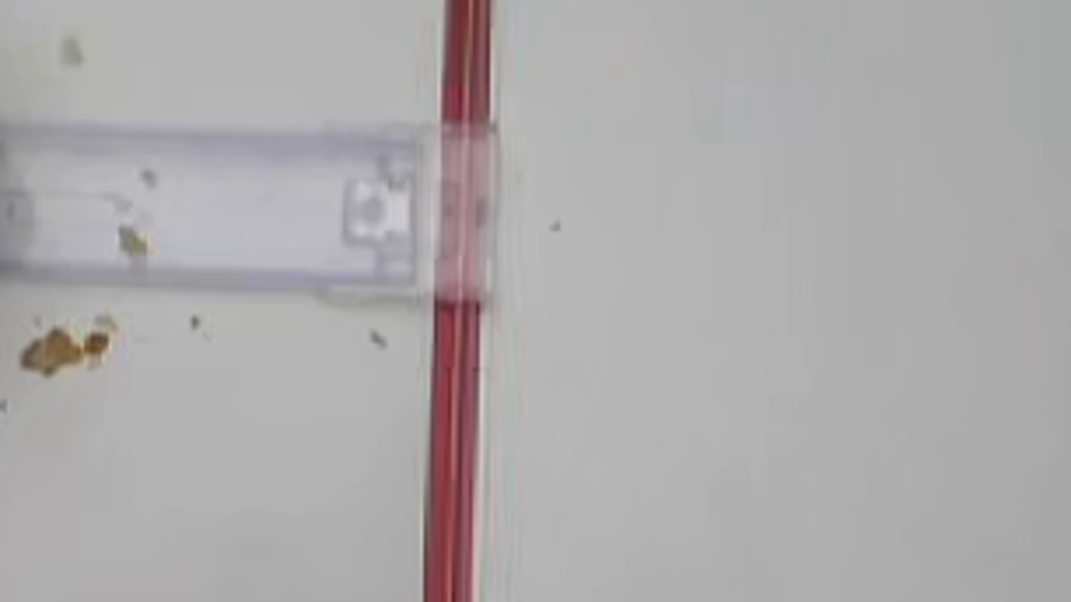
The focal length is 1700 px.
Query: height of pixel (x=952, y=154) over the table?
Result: Relative to the table, the height of pixel (x=952, y=154) is 0.0 centimetres.
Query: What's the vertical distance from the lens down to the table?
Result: The camera is 34.9 centimetres above the table.
